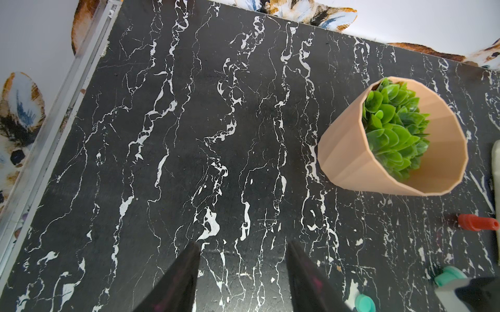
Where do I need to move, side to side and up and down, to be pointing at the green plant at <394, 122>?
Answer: Right 6.5 in, then up 1.1 in.
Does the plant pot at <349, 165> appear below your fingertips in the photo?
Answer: No.
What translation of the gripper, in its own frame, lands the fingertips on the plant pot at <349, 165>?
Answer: Right 5.2 in, then down 0.9 in, then forward 4.9 in.
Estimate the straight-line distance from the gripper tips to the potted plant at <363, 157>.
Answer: ~6.5 in.
